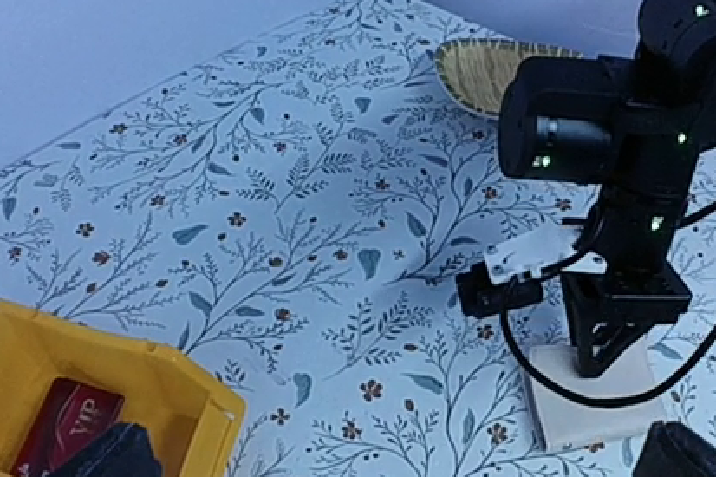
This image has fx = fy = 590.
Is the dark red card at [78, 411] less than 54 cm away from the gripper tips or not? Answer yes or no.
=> yes
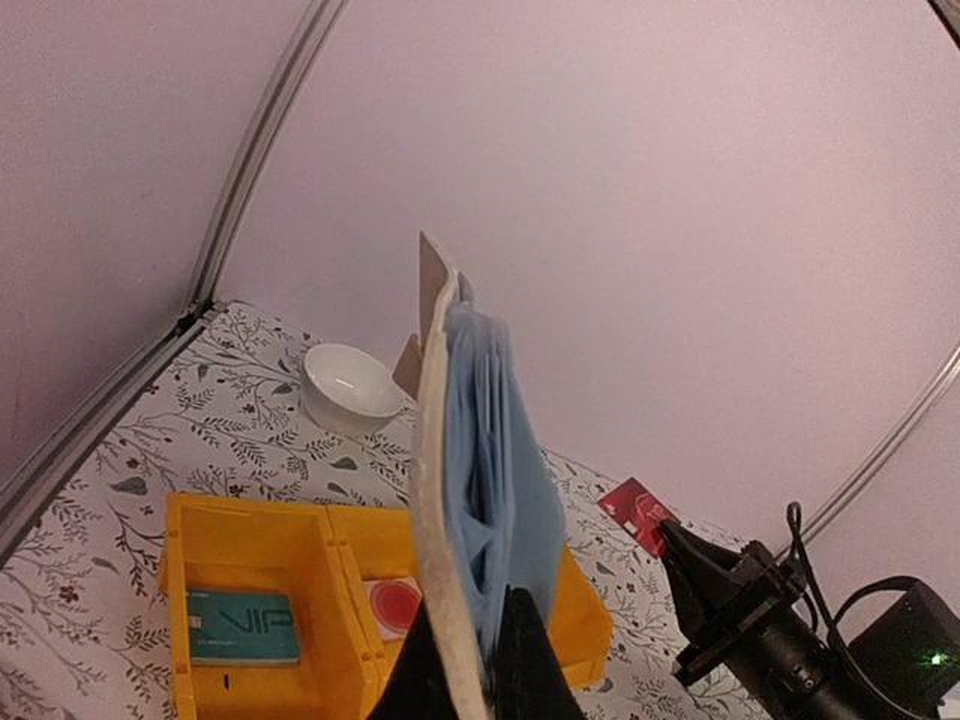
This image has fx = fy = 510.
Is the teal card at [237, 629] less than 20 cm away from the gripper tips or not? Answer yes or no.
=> no
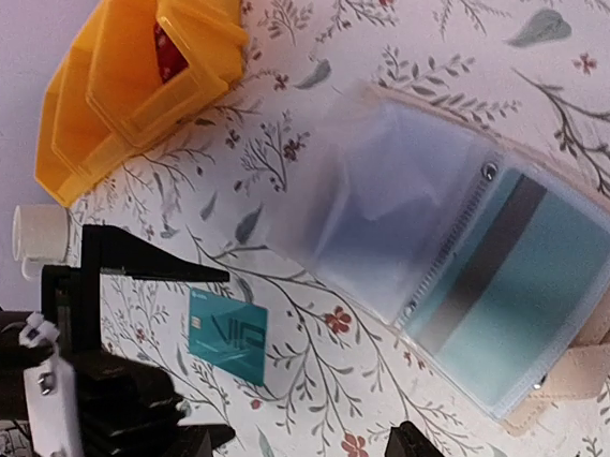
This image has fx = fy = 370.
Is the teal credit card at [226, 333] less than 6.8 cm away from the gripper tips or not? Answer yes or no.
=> no
